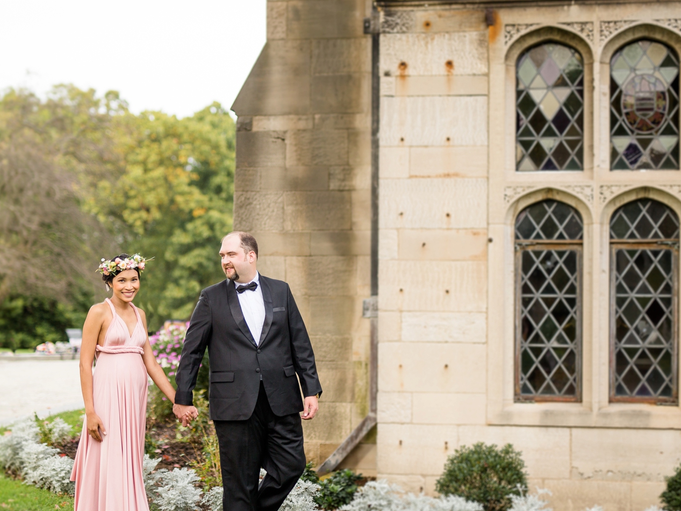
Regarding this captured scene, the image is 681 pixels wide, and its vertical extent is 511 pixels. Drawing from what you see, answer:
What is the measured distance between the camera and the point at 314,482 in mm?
7306

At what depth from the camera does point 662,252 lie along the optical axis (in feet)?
24.1

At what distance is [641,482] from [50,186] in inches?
1083

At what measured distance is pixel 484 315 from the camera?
720cm

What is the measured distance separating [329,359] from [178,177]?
1136 inches

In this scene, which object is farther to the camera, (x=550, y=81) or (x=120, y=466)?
(x=550, y=81)

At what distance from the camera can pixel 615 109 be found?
7.44 metres

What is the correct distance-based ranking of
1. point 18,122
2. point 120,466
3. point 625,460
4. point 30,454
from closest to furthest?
1. point 120,466
2. point 625,460
3. point 30,454
4. point 18,122

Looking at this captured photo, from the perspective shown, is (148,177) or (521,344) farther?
(148,177)

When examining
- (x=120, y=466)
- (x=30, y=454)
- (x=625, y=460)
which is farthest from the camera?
(x=30, y=454)

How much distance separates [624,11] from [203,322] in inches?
173

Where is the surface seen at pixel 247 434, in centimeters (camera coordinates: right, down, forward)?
(-60, 115, 548)

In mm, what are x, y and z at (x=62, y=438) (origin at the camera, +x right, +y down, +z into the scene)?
(-3048, 1999, 9187)

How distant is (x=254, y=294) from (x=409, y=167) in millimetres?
2288

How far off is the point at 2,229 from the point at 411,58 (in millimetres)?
26565

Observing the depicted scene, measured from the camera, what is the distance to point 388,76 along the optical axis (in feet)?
24.2

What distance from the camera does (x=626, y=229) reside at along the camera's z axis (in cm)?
737

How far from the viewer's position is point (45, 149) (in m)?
32.2

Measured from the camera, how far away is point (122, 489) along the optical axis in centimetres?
518

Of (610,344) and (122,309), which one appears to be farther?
(610,344)

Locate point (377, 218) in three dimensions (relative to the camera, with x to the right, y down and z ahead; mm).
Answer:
(331, -332, 7803)

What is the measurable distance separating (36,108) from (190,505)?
1173 inches

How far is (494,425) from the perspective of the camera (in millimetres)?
7168
